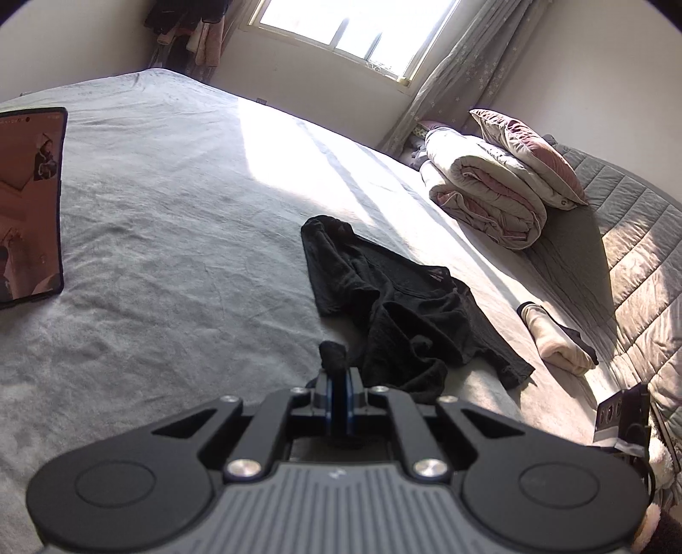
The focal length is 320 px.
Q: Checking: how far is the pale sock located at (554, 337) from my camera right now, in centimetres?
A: 55.5 cm
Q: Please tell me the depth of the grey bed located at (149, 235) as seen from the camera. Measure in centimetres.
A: 31.7 cm
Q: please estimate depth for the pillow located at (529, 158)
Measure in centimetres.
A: 98.5 cm
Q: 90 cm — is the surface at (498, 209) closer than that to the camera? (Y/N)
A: N
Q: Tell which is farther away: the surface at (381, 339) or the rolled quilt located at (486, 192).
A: the rolled quilt located at (486, 192)
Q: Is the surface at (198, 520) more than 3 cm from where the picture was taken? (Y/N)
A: Y
